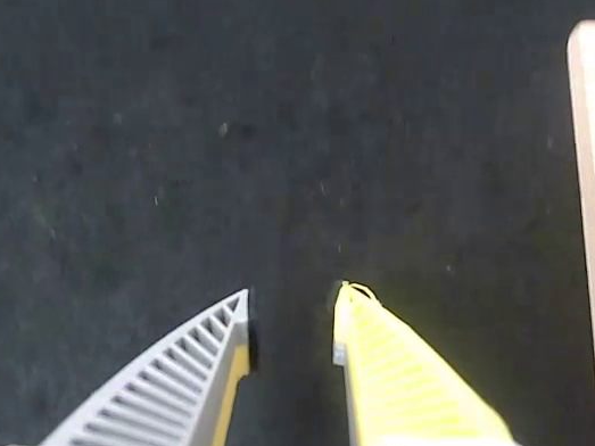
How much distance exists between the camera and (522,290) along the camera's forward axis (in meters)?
0.15

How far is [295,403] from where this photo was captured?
146 millimetres

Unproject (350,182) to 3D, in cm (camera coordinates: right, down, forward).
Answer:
(1.7, -1.3, 16.0)

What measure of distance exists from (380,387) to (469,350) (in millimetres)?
62

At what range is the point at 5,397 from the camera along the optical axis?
0.489 feet

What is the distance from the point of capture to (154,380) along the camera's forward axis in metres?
0.09

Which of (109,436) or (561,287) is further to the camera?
(561,287)

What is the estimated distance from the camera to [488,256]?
0.502 ft

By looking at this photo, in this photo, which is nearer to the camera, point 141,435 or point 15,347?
point 141,435

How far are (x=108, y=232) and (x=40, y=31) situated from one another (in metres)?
0.08

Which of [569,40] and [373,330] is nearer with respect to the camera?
[373,330]

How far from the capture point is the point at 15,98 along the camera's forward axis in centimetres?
17.3

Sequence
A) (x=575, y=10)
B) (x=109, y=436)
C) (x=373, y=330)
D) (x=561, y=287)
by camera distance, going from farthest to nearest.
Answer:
(x=575, y=10)
(x=561, y=287)
(x=373, y=330)
(x=109, y=436)

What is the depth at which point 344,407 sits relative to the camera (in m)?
0.14

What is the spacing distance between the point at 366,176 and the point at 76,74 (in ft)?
0.34

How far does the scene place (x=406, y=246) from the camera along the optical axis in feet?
0.51

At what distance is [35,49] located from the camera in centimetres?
17.7

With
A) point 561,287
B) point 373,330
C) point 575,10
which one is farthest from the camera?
point 575,10

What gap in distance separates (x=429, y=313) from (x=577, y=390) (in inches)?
1.70

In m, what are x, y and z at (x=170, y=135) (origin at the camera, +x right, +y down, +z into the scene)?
(-0.041, -0.028, 0.167)

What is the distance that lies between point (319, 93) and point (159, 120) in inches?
2.08

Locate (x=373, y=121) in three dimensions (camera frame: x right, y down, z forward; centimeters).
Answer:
(2.4, -3.2, 16.5)

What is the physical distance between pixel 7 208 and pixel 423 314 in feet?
0.43
